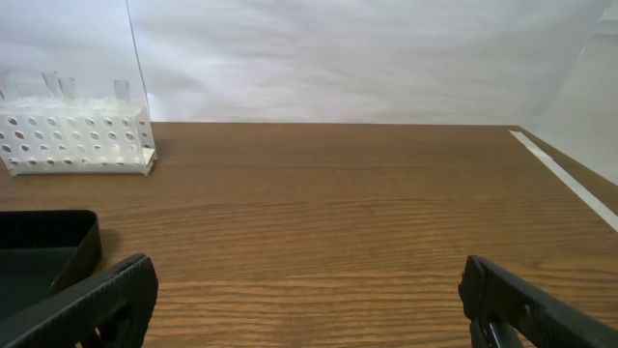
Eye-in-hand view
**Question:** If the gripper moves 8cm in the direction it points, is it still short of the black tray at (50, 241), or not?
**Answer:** yes

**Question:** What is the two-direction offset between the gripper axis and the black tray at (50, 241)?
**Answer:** 26.5cm to the left; 13.5cm down

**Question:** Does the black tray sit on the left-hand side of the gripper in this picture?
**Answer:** yes

